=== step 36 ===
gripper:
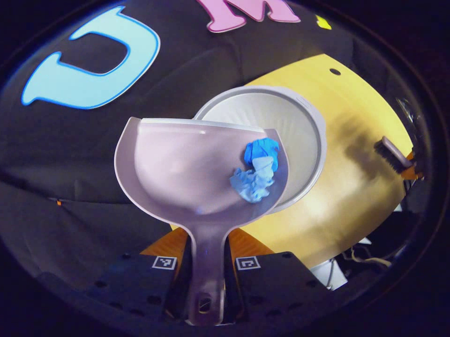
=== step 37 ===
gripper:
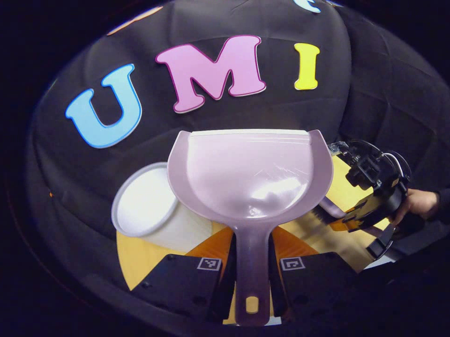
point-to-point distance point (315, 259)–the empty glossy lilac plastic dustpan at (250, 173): 11.7 cm
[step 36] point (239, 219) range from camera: 13.7 cm
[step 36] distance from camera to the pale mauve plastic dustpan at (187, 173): 16.6 cm
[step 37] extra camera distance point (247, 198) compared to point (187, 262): 8.3 cm
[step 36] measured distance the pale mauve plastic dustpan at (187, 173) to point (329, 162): 49.2 cm
